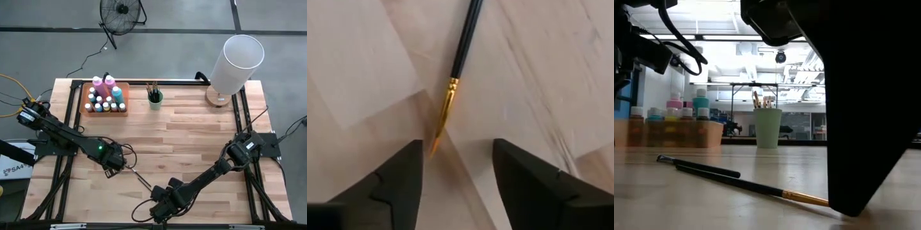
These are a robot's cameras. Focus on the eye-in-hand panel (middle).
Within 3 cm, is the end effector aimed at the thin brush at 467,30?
no

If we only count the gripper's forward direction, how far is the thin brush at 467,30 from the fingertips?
about 0.5 cm

